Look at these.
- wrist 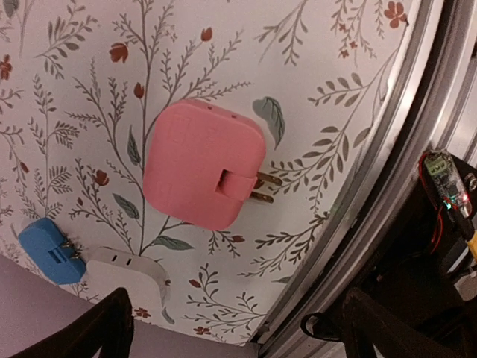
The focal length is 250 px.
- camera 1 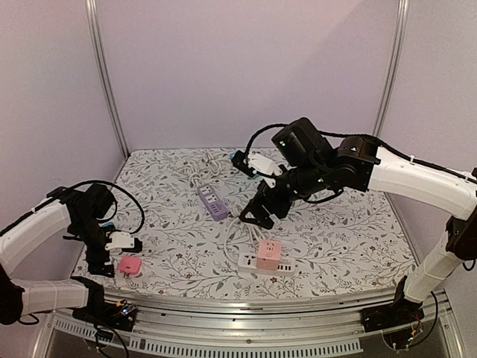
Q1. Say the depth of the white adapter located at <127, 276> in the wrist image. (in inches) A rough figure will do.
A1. 7

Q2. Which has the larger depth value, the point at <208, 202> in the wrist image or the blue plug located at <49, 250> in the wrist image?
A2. blue plug located at <49, 250> in the wrist image

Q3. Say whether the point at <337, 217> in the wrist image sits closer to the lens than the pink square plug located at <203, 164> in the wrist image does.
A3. No

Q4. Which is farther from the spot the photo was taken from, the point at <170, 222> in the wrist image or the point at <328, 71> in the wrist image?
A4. point at <170, 222> in the wrist image

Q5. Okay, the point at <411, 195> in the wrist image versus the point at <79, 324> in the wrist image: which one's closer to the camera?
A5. point at <79, 324> in the wrist image

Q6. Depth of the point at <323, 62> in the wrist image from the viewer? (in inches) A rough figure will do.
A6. 4

